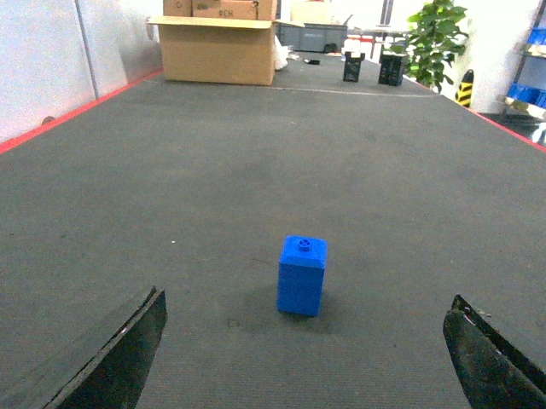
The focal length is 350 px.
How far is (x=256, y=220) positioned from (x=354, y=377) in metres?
0.28

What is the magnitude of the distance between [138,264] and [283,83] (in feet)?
4.33

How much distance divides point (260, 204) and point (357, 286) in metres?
0.23

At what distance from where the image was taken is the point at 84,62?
42.74 inches

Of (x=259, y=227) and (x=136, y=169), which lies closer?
(x=259, y=227)

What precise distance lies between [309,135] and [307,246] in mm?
616

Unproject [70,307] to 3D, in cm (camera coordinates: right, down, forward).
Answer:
(-22.4, 10.0, 36.7)

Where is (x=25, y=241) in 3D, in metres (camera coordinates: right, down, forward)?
(-0.344, 0.038, 0.463)

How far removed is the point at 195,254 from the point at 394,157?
552 millimetres

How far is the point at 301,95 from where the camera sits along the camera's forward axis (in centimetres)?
135.3

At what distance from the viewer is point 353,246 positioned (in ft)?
1.59

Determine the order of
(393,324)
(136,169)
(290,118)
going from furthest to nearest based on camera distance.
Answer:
(290,118), (136,169), (393,324)

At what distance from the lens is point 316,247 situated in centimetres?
35.8

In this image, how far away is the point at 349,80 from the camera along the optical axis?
5.533ft

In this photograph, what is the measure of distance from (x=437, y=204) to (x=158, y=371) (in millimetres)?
515

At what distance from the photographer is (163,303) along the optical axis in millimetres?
100

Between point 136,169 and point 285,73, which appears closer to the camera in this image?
point 136,169

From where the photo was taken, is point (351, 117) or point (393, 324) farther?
point (351, 117)

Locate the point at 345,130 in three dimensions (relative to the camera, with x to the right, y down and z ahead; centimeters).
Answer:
(18.1, -23.3, 97.1)

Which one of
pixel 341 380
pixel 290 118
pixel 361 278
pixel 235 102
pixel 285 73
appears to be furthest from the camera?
pixel 285 73

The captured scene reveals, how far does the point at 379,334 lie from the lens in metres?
0.35

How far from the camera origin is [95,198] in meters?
0.57

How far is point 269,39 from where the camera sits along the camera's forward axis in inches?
53.97
